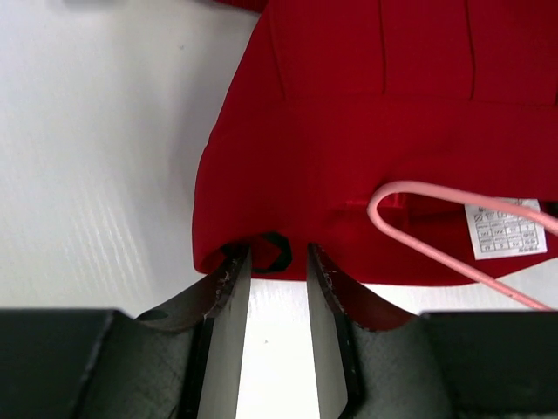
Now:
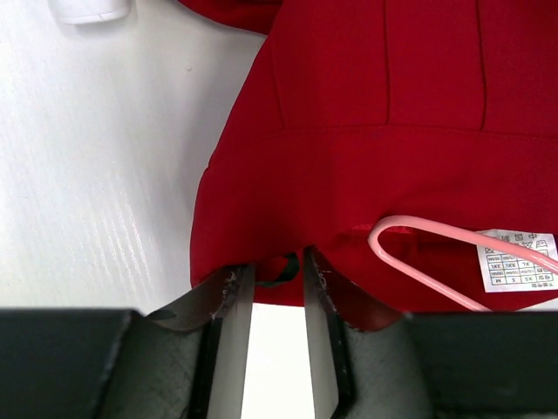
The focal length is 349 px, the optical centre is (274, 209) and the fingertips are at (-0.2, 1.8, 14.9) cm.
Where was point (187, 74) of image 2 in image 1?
[179, 52]
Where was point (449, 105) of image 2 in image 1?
[439, 73]
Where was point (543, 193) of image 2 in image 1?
[529, 158]
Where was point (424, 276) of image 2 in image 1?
[422, 244]
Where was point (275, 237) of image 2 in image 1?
[277, 207]
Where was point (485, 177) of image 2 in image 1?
[474, 143]
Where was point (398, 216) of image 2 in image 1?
[398, 181]
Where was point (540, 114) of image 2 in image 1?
[525, 81]
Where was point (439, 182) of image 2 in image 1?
[432, 149]
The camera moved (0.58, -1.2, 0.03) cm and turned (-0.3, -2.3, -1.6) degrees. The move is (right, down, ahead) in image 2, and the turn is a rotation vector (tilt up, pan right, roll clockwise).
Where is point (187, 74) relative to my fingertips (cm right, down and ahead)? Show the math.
In image 1: (179, 52)
Lens distortion: small
Corrected for the turn = (179, 52) rotated by (0.3, 2.3, 1.6) degrees = (198, 49)
Shift in y = 49 - 74 = -25 px
Pixels from centre = 49 - 209 = -160 px
Depth = (focal length × move down - pixels from centre × move ahead) / shift = (349 × (-1.2) - (-160) × 0.03) / (-25) = (-418.8 - (-4.8)) / (-25) = -414 / (-25) = 16.6 cm
Right of the camera = (x - centre x) × depth / focal length = (187 - 274) × 16.6 / 349 = -4.1 cm
Down from the camera = (y - centre y) × depth / focal length = (74 - 209) × 16.6 / 349 = -6.4 cm
Offset = (right, down, depth) - fingertips = (-4.1, -6.4, 16.6) - (-0.2, 1.8, 14.9) = (-3.9, -8.2, 1.7) cm
Between the fingers? no
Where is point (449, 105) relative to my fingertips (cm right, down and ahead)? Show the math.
In image 1: (439, 73)
Lens distortion: small
Corrected for the turn = (439, 73) rotated by (0.3, 2.3, 1.6) degrees = (461, 73)
Shift in y = 73 - 105 = -32 px
Pixels from centre = 73 - 209 = -136 px
Depth = (focal length × move down - pixels from centre × move ahead) / shift = (349 × (-1.2) - (-136) × 0.03) / (-32) = (-418.8 - (-4.08)) / (-32) = -414.72 / (-32) = 13.0 cm
Right of the camera ≈ 6.7 cm
Down from the camera ≈ -3.9 cm
Offset = (right, down, depth) - fingertips = (6.7, -3.9, 13.0) - (-0.2, 1.8, 14.9) = (6.9, -5.7, -1.9) cm
Between the fingers? no
